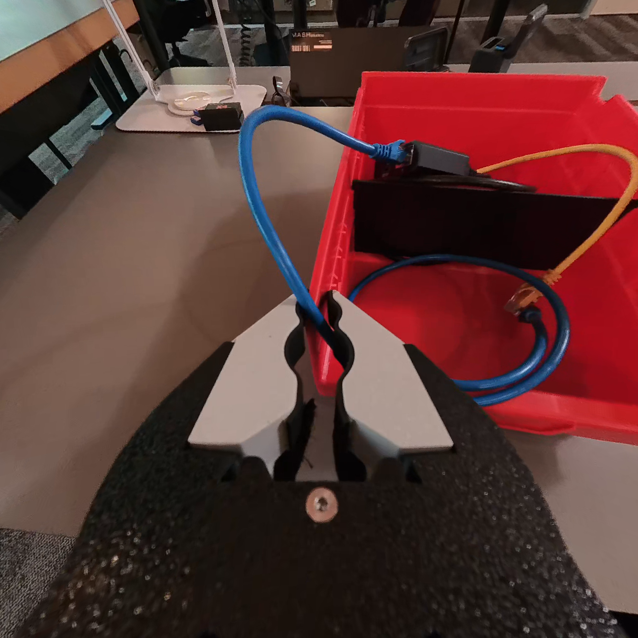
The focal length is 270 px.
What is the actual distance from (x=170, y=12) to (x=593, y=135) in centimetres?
250.4

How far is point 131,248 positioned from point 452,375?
1.118 feet

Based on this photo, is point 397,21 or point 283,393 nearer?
point 283,393

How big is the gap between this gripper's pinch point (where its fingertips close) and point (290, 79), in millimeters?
566

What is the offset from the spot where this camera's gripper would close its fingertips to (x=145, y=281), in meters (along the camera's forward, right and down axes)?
(0.116, -0.174, -0.022)

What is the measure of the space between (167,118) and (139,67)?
0.086 metres

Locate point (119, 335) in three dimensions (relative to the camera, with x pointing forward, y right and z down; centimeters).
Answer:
(23.8, -17.7, 1.5)

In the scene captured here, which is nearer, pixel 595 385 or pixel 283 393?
pixel 283 393

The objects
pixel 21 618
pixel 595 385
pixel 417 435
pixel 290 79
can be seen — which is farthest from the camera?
pixel 21 618

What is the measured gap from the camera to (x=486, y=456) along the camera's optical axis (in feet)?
0.202

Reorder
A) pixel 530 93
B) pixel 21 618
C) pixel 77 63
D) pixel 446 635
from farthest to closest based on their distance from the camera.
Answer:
1. pixel 21 618
2. pixel 77 63
3. pixel 530 93
4. pixel 446 635

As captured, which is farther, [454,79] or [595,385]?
[454,79]

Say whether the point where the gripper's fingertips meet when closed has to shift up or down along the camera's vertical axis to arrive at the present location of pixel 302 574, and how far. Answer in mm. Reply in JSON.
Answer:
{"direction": "down", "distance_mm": 55}

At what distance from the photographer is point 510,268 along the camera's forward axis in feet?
0.653

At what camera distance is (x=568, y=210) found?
0.603 ft

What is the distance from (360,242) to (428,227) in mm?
57

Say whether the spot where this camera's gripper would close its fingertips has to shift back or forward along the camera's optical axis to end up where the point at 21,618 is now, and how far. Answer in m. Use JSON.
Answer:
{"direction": "forward", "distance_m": 0.471}

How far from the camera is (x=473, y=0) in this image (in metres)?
2.648

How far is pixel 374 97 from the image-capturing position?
0.858 feet

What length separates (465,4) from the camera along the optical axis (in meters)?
2.670

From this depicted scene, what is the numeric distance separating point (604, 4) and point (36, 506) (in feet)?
15.801

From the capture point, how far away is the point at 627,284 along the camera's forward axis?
0.179 meters

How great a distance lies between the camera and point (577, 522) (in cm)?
16.1

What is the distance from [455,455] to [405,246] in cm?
20.6

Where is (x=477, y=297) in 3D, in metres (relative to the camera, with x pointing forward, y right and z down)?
(0.233, 0.138, -0.019)

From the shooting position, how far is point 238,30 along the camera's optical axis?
9.392 ft

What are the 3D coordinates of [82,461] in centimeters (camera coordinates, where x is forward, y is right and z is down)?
(18.8, -16.6, 10.0)
